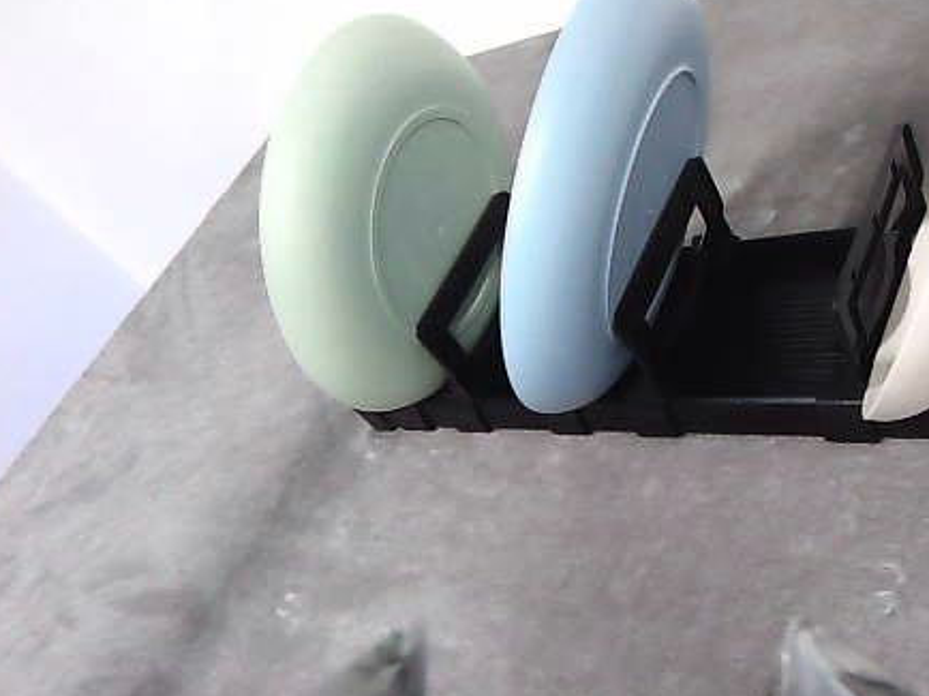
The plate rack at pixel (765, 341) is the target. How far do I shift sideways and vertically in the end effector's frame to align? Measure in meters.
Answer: It's 0.075 metres to the right and 0.040 metres down.
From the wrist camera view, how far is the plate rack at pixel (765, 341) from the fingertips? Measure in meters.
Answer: My estimate: 0.348 metres.
